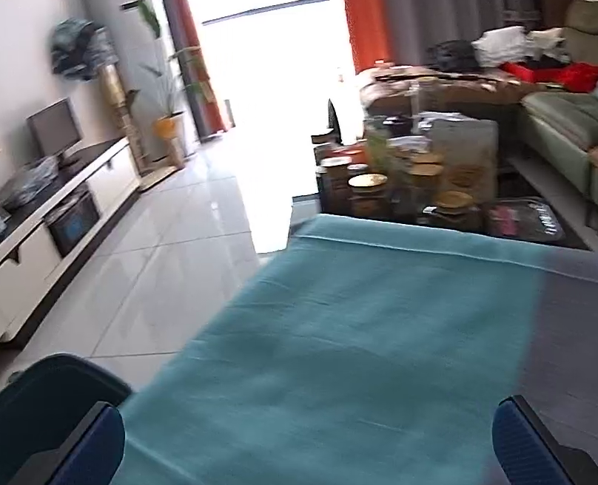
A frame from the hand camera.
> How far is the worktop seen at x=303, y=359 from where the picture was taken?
about 0.29 m
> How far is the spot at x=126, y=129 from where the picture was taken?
about 3.11 m
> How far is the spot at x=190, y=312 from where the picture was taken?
about 1.72 m
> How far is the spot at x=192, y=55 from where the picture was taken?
about 3.48 m
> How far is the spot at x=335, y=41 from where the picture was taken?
about 3.63 m
